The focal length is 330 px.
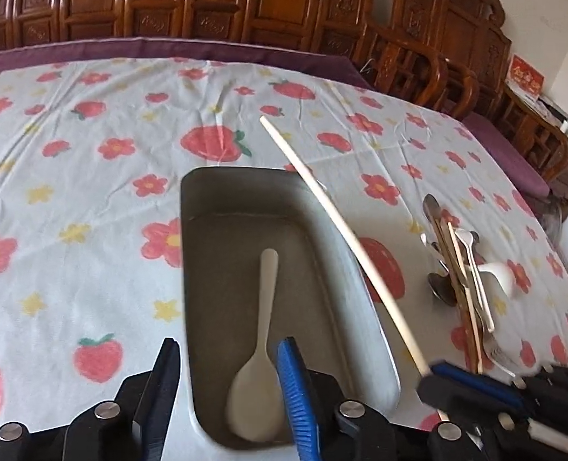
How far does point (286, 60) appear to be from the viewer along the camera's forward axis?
3.336ft

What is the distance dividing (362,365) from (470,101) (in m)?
0.882

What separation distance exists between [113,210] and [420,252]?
12.50 inches

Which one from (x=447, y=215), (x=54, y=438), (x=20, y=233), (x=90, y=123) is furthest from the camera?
(x=447, y=215)

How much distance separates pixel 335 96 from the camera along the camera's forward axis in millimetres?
588

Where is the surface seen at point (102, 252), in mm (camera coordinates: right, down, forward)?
(-147, 15, 242)

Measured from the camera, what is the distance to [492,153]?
942mm

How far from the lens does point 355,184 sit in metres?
0.397

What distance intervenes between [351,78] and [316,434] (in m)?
1.141

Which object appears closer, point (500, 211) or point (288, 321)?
point (288, 321)

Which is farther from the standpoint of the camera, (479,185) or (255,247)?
(479,185)

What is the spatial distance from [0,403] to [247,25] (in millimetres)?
1287

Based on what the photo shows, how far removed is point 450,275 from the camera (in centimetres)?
32.4

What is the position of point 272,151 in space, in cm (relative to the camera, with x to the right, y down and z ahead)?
(-1.2, -9.6, 39.7)

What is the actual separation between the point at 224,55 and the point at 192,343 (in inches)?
38.28

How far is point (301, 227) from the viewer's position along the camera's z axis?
1.025 ft

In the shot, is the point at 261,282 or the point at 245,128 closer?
the point at 261,282

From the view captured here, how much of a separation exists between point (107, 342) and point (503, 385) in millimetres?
239

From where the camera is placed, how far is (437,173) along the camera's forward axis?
0.492 metres

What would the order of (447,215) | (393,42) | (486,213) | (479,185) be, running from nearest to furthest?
(447,215) < (486,213) < (479,185) < (393,42)

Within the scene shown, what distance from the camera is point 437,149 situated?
562mm

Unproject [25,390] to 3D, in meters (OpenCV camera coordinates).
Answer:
(-0.167, 0.104, 0.150)

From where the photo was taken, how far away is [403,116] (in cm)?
62.5
